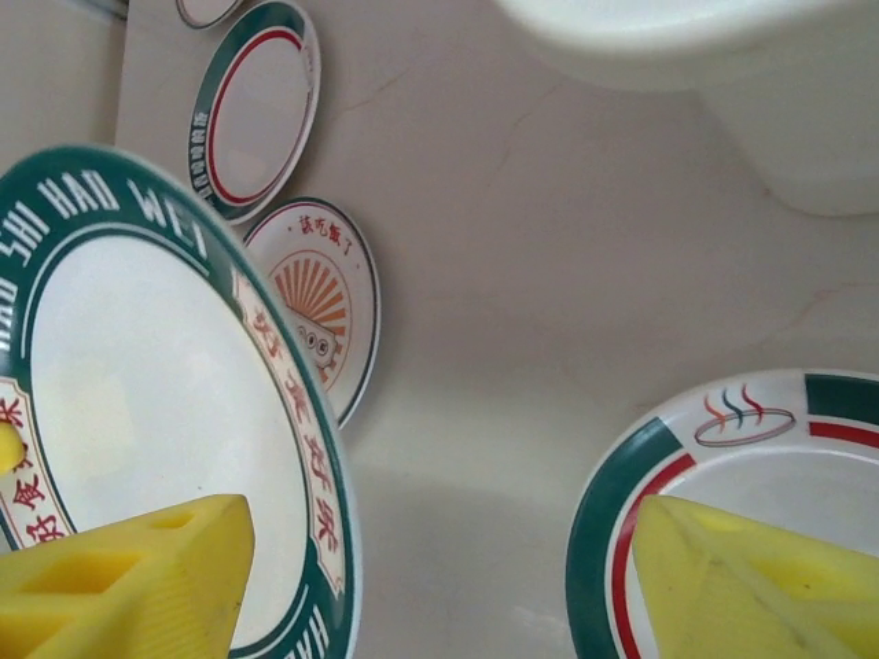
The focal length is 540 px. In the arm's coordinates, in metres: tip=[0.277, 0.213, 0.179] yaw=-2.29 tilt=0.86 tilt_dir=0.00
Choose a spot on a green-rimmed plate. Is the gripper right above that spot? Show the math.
Green-rimmed plate: pixel (252, 120)
Spot straight below the gripper: (678, 458)
Offset right in the picture ≈ -0.321 m
Offset up in the picture ≈ 0.254 m
Picture right, in the arm's axes = (cos(yaw), sin(yaw)) = (cos(-2.29), sin(-2.29)) = (-0.659, -0.752)
Picture up, in the arm's axes = (-sin(yaw), cos(yaw)) = (0.752, -0.659)
Move = offset right × picture right + offset up × picture up = -0.321 × (-0.659, -0.752) + 0.254 × (0.752, -0.659) = (0.403, 0.074) m
New position = tip + move = (0.277, 0.213) + (0.403, 0.074) = (0.680, 0.287) m
Distance to move = √(0.403² + 0.074²) = 0.410 m
Lined up (within 0.02 m)? 0.410 ≥ 0.02, so no
